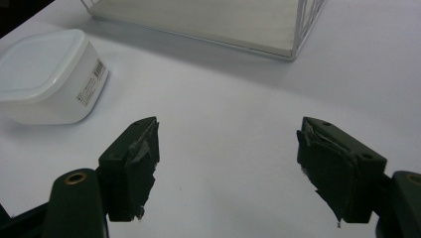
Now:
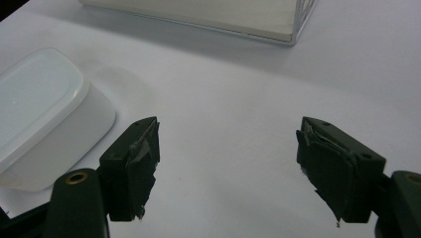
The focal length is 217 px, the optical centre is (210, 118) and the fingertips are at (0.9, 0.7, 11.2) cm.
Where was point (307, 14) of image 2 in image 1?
[307, 31]
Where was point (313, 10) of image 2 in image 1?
[313, 27]
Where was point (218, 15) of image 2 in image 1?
[222, 29]
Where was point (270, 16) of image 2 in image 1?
[271, 32]
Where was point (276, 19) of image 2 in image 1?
[277, 35]
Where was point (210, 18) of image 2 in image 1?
[214, 32]
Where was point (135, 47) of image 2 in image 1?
[141, 57]
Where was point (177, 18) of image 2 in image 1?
[182, 31]
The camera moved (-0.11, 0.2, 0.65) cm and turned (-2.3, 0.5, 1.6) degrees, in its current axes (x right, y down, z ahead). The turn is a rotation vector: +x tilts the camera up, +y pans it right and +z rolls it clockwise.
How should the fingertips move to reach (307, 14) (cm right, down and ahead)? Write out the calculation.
In image 1: (307, 31)
Lens distortion: small
Without the rotation = (307, 31) rotated by (2.3, -0.5, -1.6) degrees = (304, 18)
Parallax in y = 18 - 14 = 4 px, too small to triangulate
Depth by eye: about 25.7 cm
Right of the camera: about 11.6 cm
Down from the camera: about -12.5 cm
Offset = (right, down, depth) - fingertips = (11.6, -12.5, 25.7) - (0.9, 0.7, 11.2) = (10.7, -13.2, 14.5) cm
If I closed now, would that point be between the fingertips? no
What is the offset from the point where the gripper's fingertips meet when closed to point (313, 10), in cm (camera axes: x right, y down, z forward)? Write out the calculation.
In image 1: (313, 27)
Lens distortion: small
Without the rotation = (313, 27) rotated by (2.3, -0.5, -1.6) degrees = (310, 14)
Parallax in y = 14 - 10 = 4 px, too small to triangulate
Depth by eye: about 26.6 cm
Right of the camera: about 12.8 cm
Down from the camera: about -13.5 cm
Offset = (right, down, depth) - fingertips = (12.8, -13.5, 26.6) - (0.9, 0.7, 11.2) = (11.9, -14.2, 15.4) cm
If I closed now, would that point be between the fingertips? no
